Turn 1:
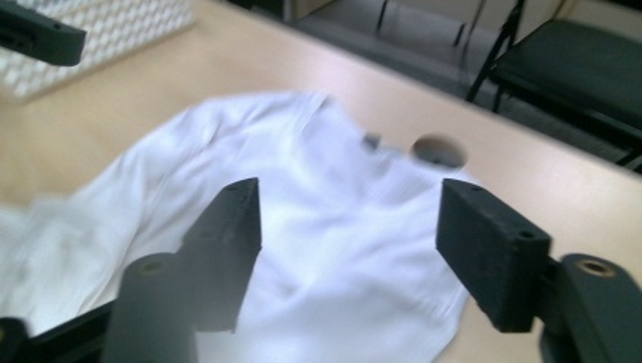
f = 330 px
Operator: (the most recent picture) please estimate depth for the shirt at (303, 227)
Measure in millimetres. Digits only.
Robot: 256
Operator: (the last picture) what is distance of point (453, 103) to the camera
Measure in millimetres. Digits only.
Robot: 349
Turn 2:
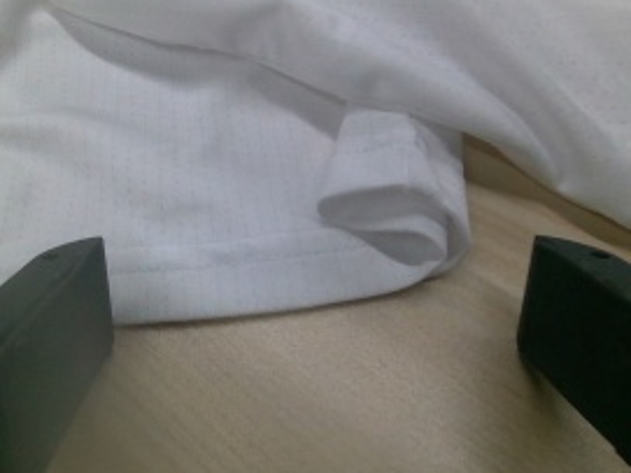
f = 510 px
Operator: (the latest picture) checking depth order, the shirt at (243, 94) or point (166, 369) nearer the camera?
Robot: point (166, 369)
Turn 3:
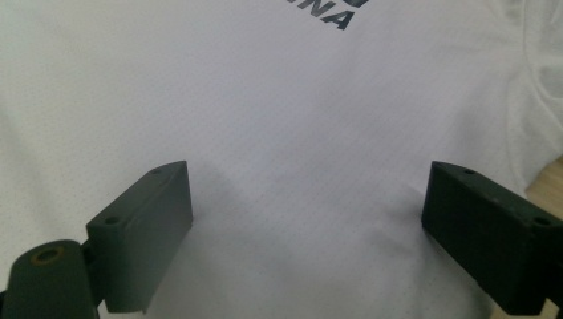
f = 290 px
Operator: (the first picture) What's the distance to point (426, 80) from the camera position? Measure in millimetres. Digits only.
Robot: 1416
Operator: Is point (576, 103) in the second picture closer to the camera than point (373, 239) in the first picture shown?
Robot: yes
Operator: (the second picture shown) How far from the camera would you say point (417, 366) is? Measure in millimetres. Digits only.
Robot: 106
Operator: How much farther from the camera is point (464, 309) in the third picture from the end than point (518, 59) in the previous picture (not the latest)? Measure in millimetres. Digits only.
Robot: 91
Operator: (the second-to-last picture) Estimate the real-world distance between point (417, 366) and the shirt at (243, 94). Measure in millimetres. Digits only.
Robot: 81
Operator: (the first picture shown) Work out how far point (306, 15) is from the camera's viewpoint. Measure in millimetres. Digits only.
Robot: 1838
